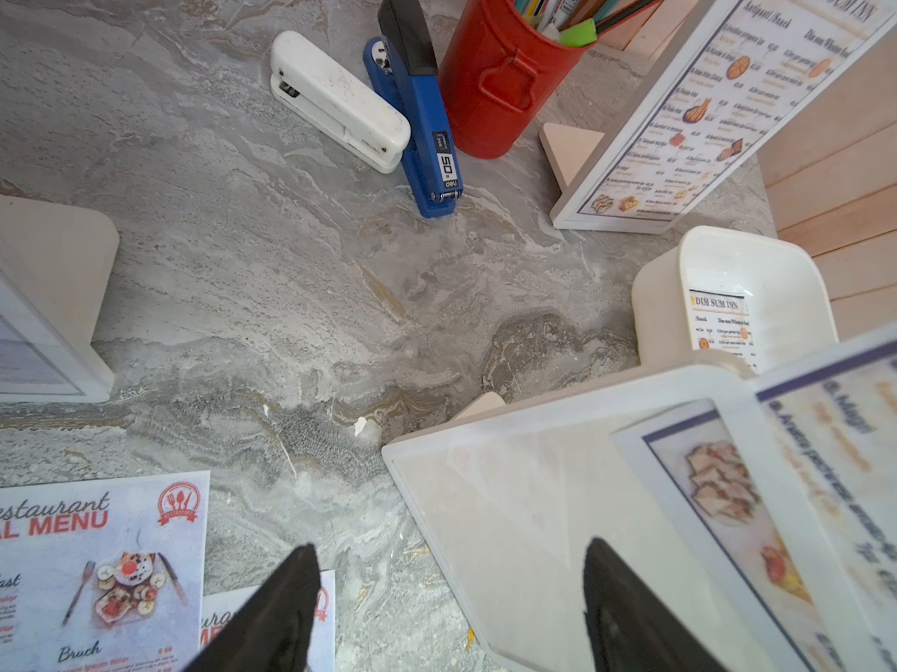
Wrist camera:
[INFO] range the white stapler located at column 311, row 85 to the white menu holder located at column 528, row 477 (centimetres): 27.3
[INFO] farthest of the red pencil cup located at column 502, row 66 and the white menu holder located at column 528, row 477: red pencil cup
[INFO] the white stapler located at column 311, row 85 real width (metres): 0.044
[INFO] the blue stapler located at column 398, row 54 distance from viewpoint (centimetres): 28.0
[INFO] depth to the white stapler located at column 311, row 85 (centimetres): 25.9
